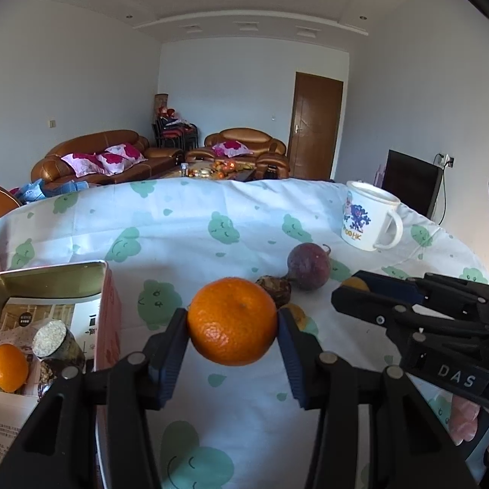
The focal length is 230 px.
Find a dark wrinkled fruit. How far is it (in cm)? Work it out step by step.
Pixel: (309, 267)
Edge pixels: (307, 290), (310, 242)
Apparent size = √((310 - 307)² + (290 - 242)²) = 48 px
Actual size ≈ 5.1 cm
Depth = focal length × actual size / apparent size = 230 × 5.1 / 48 = 24.4 cm
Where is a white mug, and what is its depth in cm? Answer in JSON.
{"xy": [370, 209], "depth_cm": 30.1}
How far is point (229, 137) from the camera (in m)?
3.480
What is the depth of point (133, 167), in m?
2.449
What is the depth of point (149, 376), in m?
0.070
